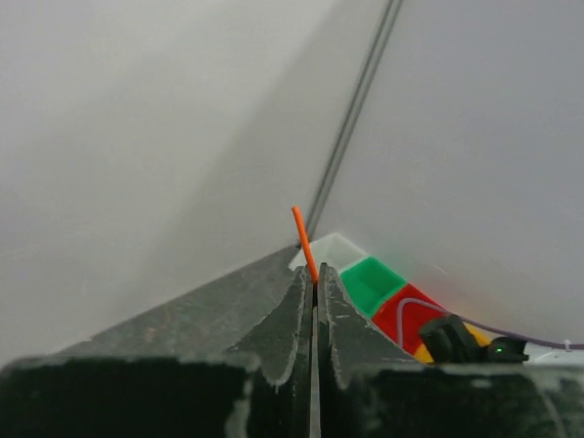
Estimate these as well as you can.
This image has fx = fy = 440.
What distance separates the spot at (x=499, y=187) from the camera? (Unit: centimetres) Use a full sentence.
From the lens, the spot at (x=499, y=187) is about 90.8 cm away.
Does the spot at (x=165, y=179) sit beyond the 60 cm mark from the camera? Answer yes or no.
Yes
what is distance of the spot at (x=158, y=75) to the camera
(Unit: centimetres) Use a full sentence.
In this image, the depth of the spot at (x=158, y=75) is roughly 63.4 cm.
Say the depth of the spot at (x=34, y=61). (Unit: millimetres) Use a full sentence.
The camera is separated from the spot at (x=34, y=61) by 507 mm.
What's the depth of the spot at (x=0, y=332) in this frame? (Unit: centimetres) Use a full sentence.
Measured from the camera, the spot at (x=0, y=332) is 66.8 cm away.
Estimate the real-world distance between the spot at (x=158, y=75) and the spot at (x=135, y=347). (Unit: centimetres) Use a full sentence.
The distance of the spot at (x=158, y=75) from the spot at (x=135, y=347) is about 48.6 cm.
